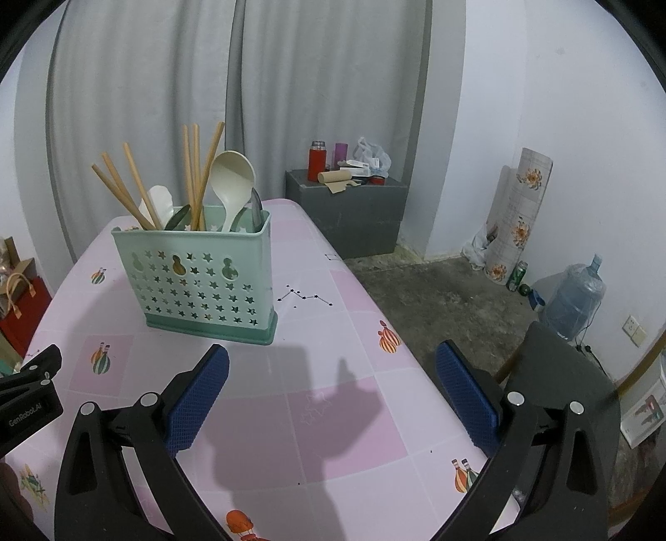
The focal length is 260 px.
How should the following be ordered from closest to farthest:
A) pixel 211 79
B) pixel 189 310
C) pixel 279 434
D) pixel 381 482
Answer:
pixel 381 482 < pixel 279 434 < pixel 189 310 < pixel 211 79

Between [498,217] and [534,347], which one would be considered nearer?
[534,347]

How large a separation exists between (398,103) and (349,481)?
64.11 inches

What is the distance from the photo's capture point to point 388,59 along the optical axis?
1020 millimetres

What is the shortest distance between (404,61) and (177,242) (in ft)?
5.16

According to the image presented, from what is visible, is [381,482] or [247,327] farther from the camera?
[247,327]

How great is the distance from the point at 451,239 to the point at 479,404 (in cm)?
150.2

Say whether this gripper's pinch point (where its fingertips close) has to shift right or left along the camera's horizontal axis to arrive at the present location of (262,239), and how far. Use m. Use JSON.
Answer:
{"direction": "left", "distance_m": 0.059}

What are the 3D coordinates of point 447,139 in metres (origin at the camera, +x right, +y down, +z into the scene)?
(0.579, -0.672, 1.047)

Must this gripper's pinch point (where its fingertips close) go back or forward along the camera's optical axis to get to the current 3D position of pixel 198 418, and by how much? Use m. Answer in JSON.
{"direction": "back", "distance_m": 0.058}

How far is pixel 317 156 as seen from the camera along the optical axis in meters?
1.06

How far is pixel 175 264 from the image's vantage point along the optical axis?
0.730 ft

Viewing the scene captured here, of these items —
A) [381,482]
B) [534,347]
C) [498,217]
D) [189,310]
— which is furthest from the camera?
[498,217]

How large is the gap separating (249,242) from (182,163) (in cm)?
110.4

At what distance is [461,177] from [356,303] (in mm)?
1173

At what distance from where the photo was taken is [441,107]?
3.348 feet

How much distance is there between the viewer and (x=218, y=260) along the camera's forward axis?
0.715 feet

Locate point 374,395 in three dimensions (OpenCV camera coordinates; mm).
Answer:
(44, 121, 237)

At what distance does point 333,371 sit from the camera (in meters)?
0.26

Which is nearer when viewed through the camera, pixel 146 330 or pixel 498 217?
pixel 146 330

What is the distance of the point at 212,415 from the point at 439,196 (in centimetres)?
131.3

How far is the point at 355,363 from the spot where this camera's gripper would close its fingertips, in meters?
0.16

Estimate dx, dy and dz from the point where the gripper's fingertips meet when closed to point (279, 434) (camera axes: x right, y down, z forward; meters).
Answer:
(-0.048, 0.108, 0.067)

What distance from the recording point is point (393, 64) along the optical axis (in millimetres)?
1048

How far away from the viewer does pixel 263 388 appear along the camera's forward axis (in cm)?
23.7

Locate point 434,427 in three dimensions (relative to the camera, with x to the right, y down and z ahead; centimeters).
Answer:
(10.2, 14.9, 20.4)

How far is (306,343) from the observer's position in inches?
11.44
